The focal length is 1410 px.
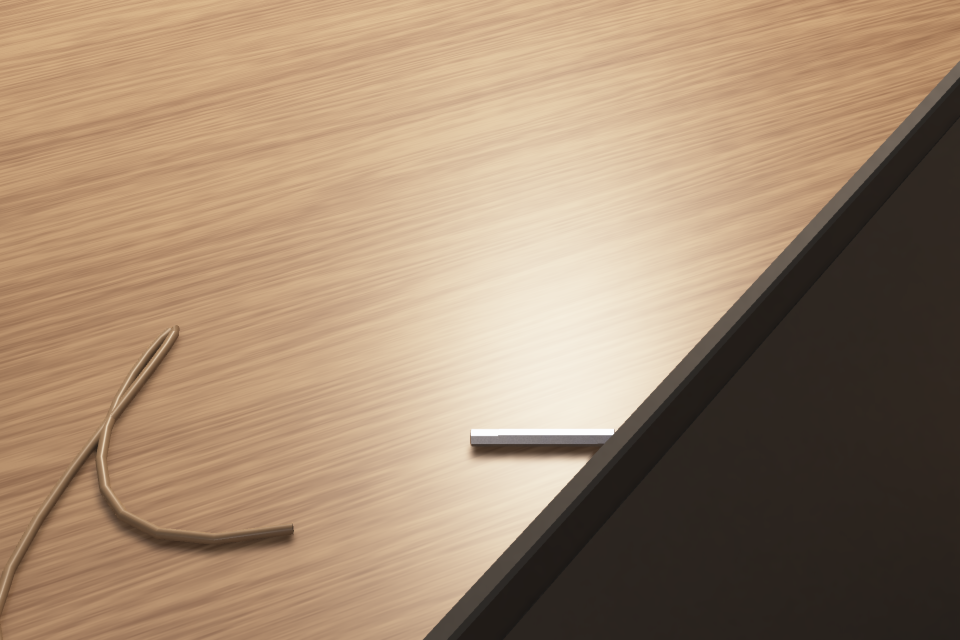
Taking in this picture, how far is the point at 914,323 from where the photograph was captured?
405 millimetres

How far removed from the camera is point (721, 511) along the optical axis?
335mm

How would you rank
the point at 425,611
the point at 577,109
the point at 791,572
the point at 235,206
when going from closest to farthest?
the point at 791,572 → the point at 425,611 → the point at 235,206 → the point at 577,109

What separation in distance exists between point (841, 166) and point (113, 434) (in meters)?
0.399

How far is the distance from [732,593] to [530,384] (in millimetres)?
292

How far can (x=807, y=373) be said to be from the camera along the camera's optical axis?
14.34 inches

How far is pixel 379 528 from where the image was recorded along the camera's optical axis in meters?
0.560

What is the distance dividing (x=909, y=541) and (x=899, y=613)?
0.020 metres

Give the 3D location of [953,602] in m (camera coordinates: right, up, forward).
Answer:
(0.138, -0.083, 0.414)

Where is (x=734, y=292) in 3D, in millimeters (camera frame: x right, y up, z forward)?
(120, 13, 669)

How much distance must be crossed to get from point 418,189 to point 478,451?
0.210 m

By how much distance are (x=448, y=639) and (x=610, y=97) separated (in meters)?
0.590

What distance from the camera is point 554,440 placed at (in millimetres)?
588

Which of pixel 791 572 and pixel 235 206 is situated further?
pixel 235 206

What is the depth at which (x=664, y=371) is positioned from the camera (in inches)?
24.64

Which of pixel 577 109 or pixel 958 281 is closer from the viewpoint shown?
pixel 958 281

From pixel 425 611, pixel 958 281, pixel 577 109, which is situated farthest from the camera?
pixel 577 109

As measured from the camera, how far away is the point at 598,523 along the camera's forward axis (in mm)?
304

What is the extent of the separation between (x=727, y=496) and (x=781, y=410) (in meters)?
0.031

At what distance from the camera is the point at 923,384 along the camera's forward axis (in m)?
0.407

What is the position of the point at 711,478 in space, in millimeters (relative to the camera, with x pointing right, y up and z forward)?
(54, -37, 333)

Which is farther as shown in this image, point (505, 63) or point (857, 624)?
point (505, 63)

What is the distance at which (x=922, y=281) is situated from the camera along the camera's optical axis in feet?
1.343
